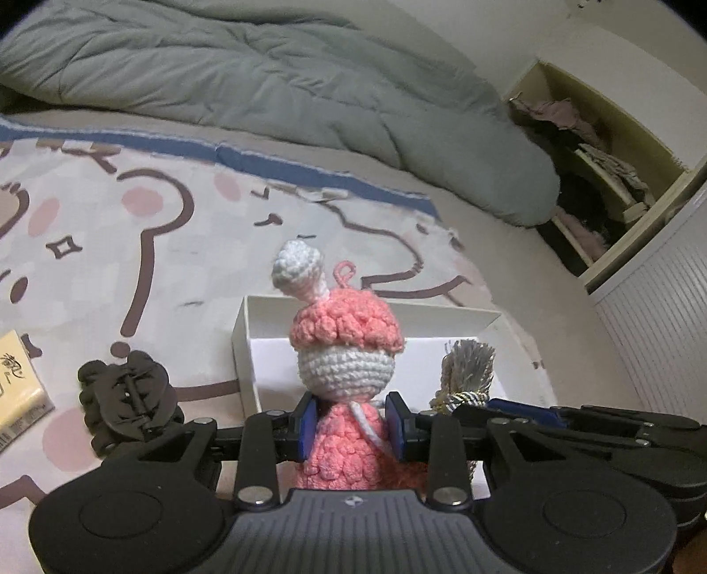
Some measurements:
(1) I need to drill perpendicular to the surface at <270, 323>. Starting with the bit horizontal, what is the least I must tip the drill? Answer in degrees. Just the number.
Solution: 11
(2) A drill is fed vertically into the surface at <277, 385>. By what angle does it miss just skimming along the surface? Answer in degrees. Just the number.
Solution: 90
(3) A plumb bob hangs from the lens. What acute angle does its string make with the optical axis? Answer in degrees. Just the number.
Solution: 52
